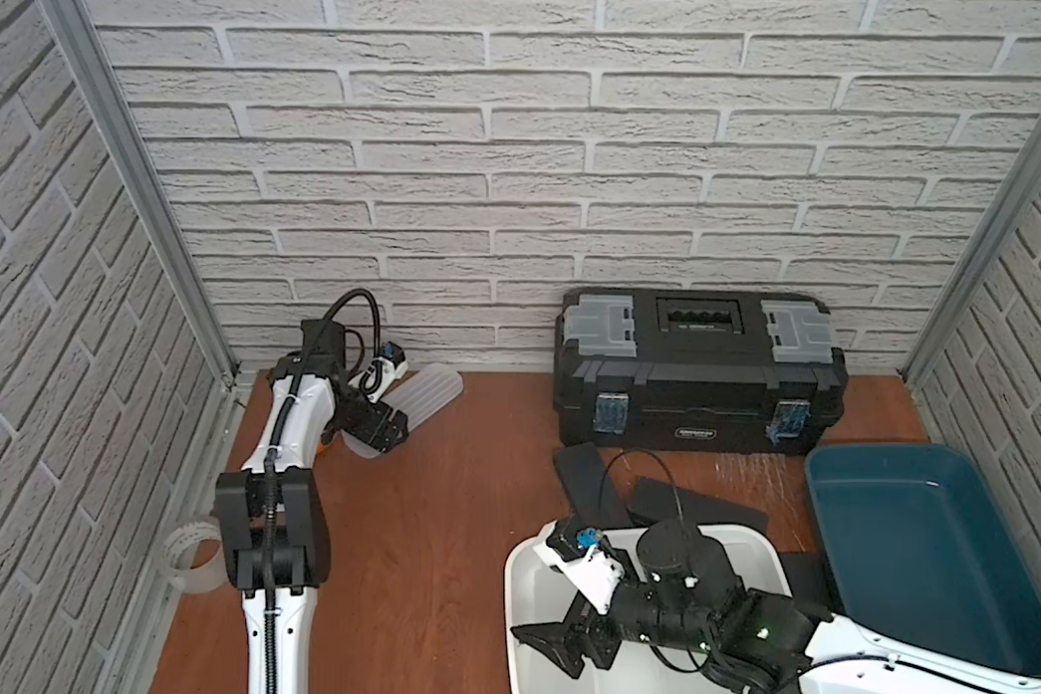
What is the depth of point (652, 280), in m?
1.144
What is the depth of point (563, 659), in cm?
65.4
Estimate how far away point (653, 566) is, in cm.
58.9
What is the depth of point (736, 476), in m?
1.099
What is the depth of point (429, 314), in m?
1.193
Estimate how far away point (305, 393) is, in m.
0.834
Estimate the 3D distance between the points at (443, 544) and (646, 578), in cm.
48.8
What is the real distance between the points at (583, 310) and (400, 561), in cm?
45.0
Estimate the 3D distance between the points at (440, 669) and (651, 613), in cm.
36.8
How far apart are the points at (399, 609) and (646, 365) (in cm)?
46.8
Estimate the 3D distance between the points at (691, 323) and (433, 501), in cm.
46.2
